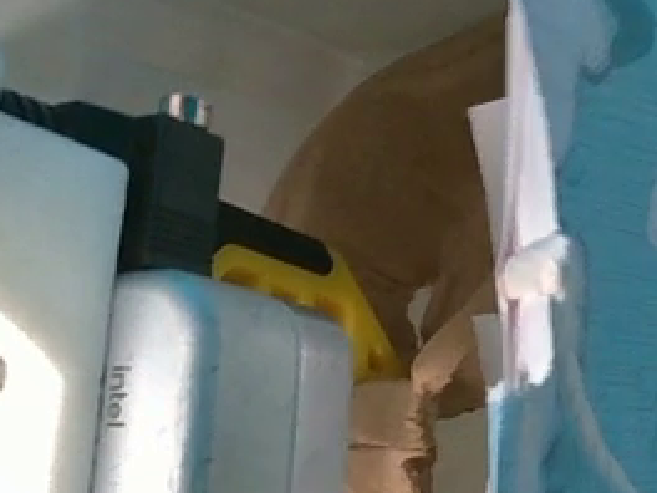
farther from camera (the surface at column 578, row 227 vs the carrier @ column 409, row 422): The carrier @ column 409, row 422
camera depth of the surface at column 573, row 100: 10.7 centimeters
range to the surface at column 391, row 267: 24.0 centimeters
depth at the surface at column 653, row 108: 11.9 centimeters
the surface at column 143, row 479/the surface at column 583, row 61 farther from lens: The surface at column 583, row 61
